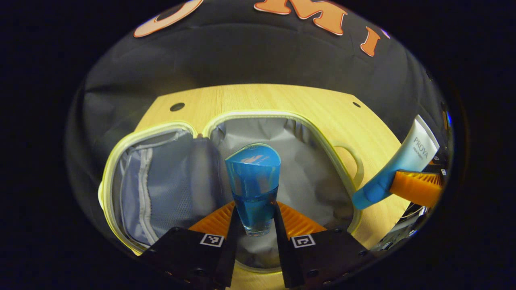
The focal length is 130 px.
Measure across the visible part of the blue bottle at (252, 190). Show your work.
Actual size ≈ 3.8 cm
Opposite edges: (232, 195), (278, 185)
Apparent size = √((278 − 232)² + (195 − 185)²) = 47 px
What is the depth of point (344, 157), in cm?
28.5
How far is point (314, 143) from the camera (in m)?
0.24
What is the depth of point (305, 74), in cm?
46.2
